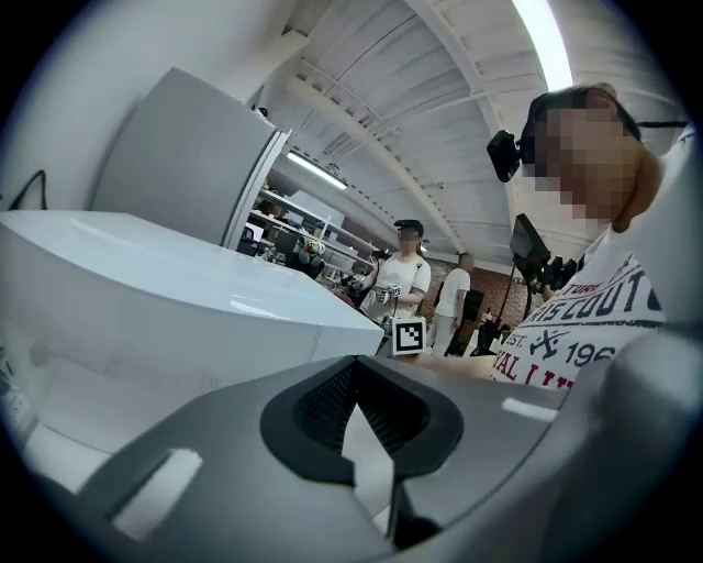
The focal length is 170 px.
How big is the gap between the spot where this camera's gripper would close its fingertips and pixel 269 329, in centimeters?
7.5

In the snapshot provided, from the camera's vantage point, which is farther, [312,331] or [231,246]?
[231,246]

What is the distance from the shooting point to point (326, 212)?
4542 millimetres

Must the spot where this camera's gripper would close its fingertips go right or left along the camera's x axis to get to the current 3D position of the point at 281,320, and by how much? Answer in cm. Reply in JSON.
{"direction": "left", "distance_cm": 6.5}

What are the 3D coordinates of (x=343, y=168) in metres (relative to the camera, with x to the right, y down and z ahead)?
(-0.188, -2.230, 3.018)

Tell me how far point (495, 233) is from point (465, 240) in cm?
103.2

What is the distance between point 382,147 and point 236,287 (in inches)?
106.44

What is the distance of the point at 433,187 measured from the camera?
2.54 metres

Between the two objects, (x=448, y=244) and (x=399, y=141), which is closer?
(x=399, y=141)

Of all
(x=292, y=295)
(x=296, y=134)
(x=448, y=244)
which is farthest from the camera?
(x=448, y=244)

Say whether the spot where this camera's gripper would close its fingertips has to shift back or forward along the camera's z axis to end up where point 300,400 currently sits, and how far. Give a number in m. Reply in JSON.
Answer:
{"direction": "back", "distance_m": 0.047}

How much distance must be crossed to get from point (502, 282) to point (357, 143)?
175.92 inches

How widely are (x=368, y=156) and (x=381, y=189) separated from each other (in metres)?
0.99

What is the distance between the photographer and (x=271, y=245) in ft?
8.98

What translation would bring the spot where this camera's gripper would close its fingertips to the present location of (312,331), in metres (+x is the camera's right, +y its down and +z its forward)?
(-0.044, -0.005, 0.033)

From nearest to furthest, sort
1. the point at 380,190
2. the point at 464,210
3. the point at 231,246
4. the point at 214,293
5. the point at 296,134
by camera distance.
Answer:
the point at 214,293, the point at 231,246, the point at 296,134, the point at 464,210, the point at 380,190

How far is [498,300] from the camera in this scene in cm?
330.9

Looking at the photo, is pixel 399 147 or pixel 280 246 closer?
pixel 399 147

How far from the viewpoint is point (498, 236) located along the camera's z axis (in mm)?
2889

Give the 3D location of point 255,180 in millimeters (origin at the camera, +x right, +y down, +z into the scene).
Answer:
(-359, -360, 510)

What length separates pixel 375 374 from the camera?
0.09m

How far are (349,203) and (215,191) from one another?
402.1 cm

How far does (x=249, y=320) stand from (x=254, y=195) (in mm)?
610

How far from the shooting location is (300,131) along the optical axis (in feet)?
7.12

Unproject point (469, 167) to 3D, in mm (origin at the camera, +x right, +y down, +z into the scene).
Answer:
(1588, -1502, 1724)

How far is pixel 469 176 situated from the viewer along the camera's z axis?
73.95 inches

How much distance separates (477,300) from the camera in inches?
136.80
